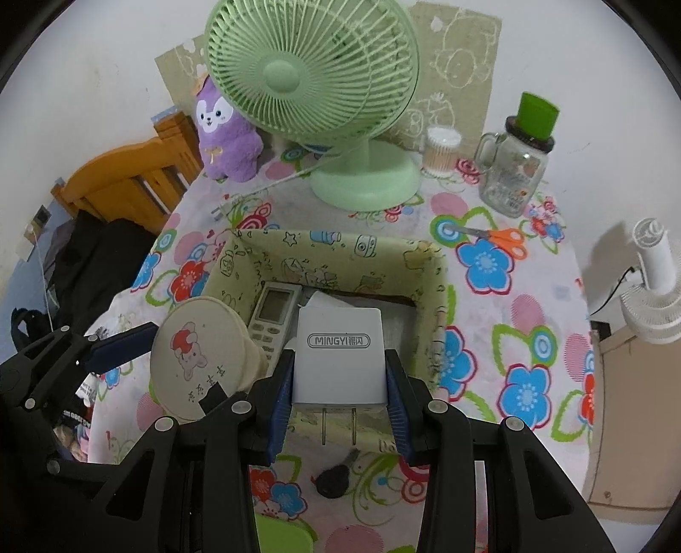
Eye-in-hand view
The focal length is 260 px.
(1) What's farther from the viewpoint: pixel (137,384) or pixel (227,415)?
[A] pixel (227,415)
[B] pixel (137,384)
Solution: B
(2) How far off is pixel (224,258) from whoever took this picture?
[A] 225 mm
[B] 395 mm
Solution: A
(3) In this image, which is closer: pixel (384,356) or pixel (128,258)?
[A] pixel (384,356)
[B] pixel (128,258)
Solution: A
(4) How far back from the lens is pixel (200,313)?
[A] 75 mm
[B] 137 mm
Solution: B
